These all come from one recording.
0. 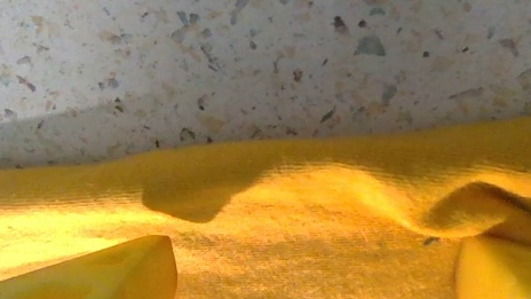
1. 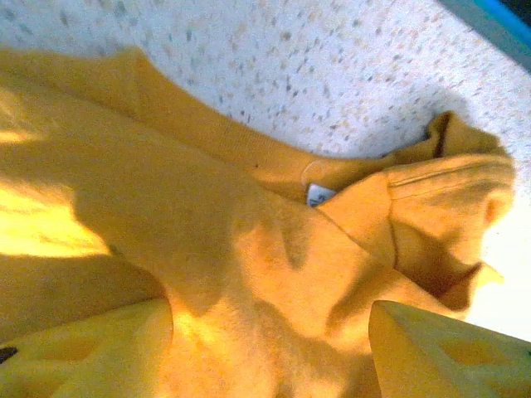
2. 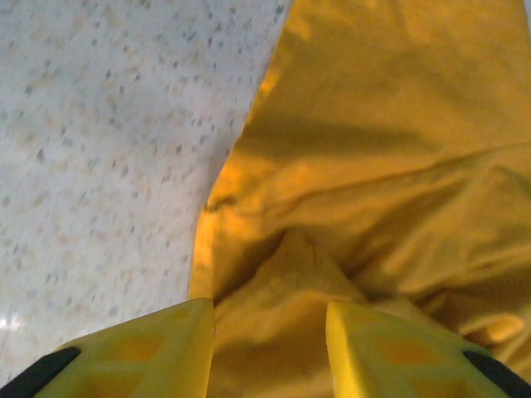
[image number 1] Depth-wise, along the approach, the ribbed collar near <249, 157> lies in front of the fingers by 4.2 cm.
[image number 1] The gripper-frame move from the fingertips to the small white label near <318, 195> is 1.9 cm to the right, 1.4 cm up and 5.2 cm forward.
